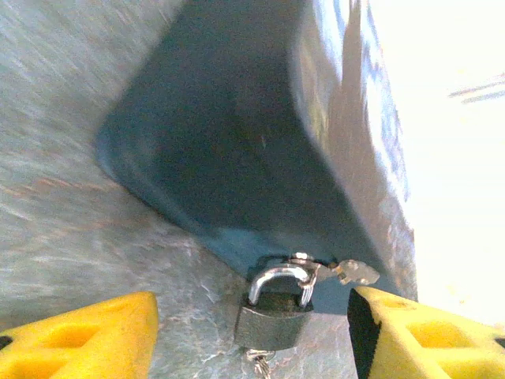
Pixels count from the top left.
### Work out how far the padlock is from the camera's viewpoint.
13.4 centimetres.

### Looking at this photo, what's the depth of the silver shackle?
12.3 centimetres.

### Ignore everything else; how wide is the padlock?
3.2 centimetres.

